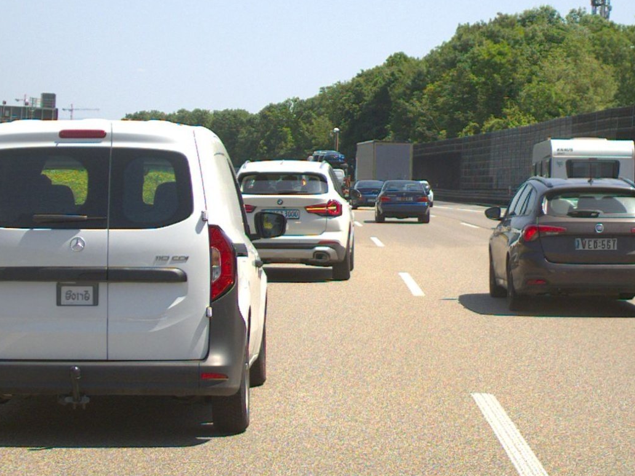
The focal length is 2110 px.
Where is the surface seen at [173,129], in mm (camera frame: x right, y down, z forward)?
(-770, -578, 11282)

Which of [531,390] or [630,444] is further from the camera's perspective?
[531,390]

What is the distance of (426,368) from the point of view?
1676 cm

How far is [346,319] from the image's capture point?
22.2 m

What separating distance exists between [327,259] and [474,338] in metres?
8.32

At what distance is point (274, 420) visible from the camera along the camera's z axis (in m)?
13.2

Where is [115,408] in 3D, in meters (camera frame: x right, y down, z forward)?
(-1.02, 0.85, 10.65)

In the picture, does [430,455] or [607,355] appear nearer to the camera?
[430,455]

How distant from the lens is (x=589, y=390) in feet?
49.7

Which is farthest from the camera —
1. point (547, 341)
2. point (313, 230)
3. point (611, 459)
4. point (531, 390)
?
point (313, 230)

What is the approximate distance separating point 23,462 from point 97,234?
4.51ft

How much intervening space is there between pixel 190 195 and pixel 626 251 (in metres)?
11.8

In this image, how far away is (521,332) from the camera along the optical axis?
67.8ft

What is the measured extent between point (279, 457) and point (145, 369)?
1106 mm

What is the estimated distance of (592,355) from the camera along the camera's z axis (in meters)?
18.2

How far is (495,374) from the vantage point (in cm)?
1625

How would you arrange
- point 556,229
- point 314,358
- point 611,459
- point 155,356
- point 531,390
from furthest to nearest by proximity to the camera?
point 556,229, point 314,358, point 531,390, point 611,459, point 155,356

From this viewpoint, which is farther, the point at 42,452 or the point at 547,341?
the point at 547,341

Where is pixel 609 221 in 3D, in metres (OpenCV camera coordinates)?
(3.01, -0.17, 21.77)

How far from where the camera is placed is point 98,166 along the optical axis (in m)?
10.8

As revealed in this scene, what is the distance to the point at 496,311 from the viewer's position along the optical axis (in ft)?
78.2

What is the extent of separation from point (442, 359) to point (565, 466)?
6.32 meters

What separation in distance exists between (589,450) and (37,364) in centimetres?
323
